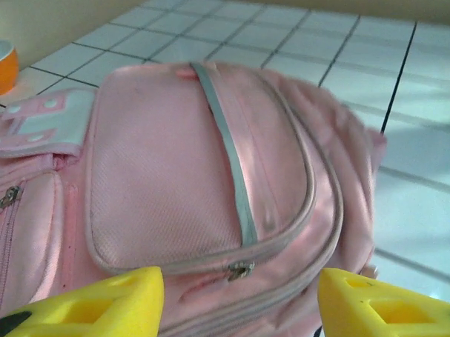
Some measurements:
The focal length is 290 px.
Input: what sideways move puts the gripper in line with the backpack seen at (186, 161) in centimetres?
Output: left: 3.5 centimeters
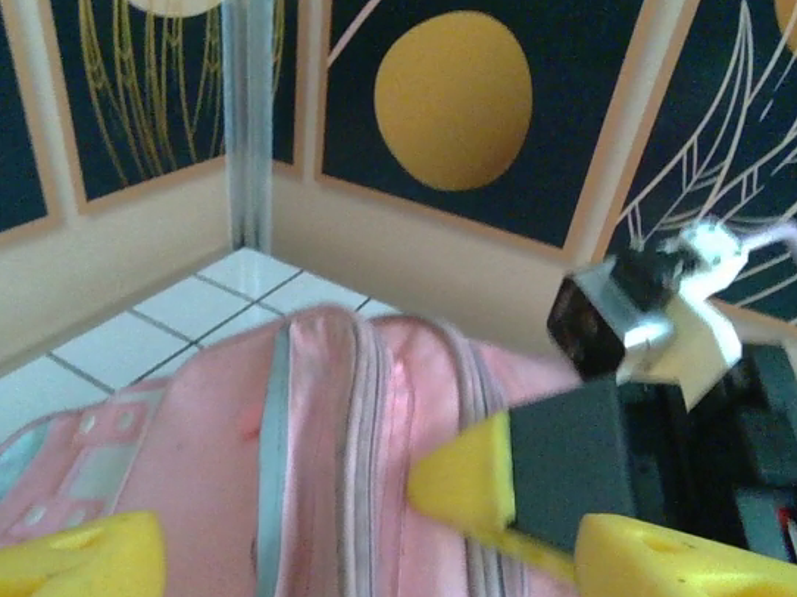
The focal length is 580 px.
Input: what sideways move puts the gripper in line with the backpack seen at (316, 475) in centimetres?
Output: left: 1.6 centimeters
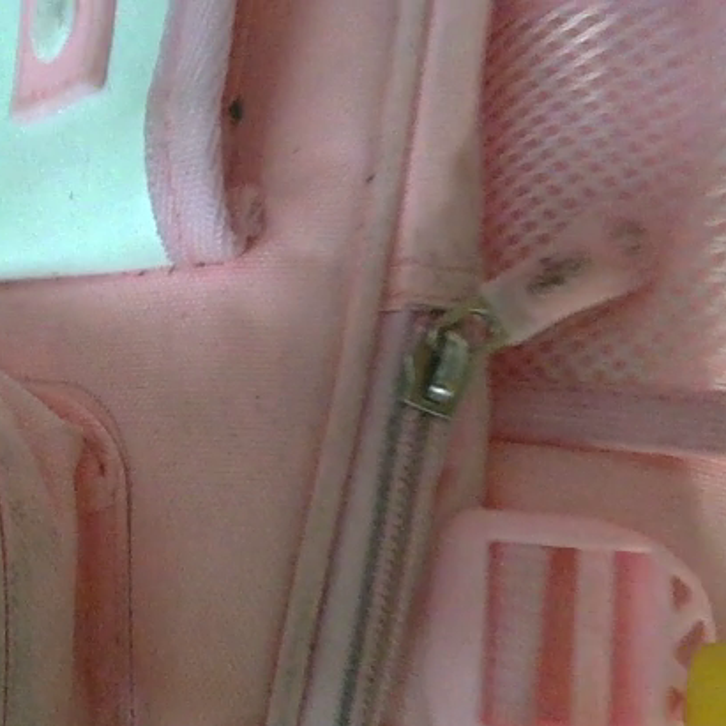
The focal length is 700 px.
Input: what sideways move puts the gripper in line with the zip seen at (440, 363) in centimetres?
Output: right: 1.4 centimeters
